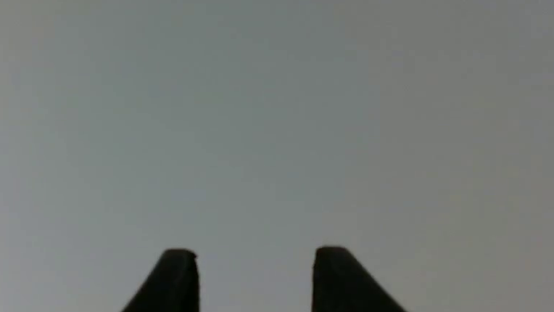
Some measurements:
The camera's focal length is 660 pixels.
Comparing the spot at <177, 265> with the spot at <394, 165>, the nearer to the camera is the spot at <177, 265>.
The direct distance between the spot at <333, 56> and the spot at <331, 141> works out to 2 inches.
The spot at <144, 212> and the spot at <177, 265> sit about 12 inches from each other.
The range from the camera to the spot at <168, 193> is 16 inches.
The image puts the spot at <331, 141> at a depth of 16 inches.
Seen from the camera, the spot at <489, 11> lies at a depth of 16 inches.
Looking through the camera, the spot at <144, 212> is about 16 inches away.
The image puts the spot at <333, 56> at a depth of 16 inches.
